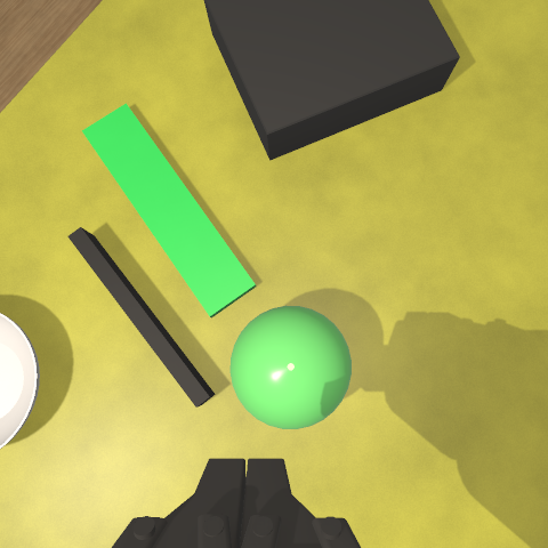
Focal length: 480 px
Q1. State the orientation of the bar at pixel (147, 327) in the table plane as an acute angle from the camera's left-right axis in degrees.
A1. 51

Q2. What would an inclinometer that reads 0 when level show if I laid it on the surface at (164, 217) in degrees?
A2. 0

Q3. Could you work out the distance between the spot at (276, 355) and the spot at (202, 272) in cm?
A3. 8.4

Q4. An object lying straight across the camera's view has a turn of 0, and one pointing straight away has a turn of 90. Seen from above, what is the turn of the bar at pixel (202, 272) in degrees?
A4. 55

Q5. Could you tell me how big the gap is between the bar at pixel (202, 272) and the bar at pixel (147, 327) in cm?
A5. 2.4

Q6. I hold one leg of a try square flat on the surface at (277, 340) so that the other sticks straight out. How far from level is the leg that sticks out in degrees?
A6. 65

